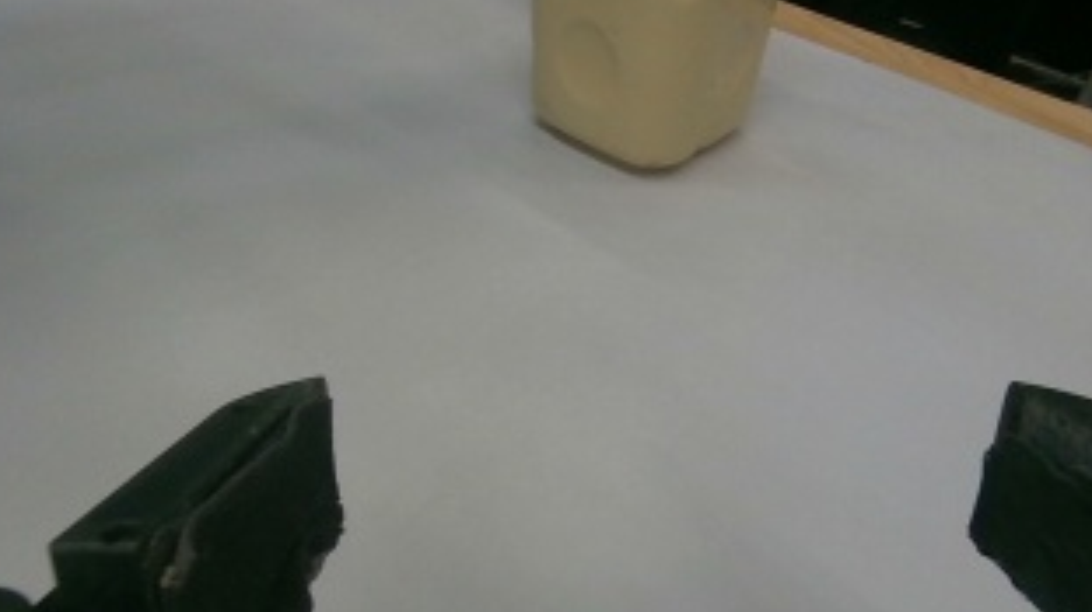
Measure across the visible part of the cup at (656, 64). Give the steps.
Physical size ≈ 9.5 cm
Edge pixels: (533, 64), (761, 64)
Size in pixels = 761 - 533 = 228 px
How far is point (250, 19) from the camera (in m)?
0.410
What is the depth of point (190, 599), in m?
0.062
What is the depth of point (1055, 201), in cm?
33.0
